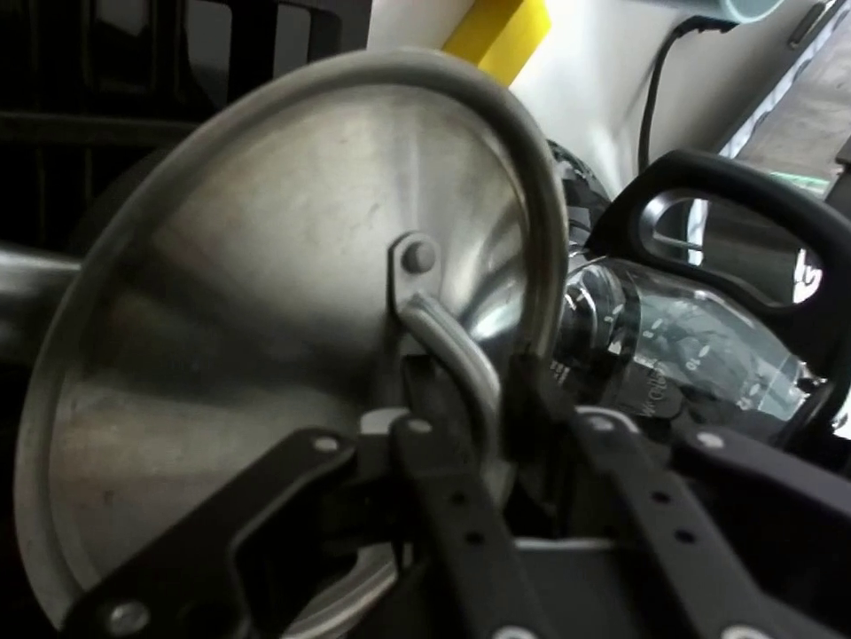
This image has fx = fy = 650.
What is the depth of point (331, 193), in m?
0.153
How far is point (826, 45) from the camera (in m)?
0.484
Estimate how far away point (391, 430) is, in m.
0.127
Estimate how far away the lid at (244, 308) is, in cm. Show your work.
Real size ≈ 15.2 cm
Endpoints: (20, 432), (544, 143)
Size in pixels = √((544 − 20)² + (432 − 143)²) = 598 px
Depth = focal length × real size ÷ size in pixels = 650 × 15.2 ÷ 598 = 16.5 cm
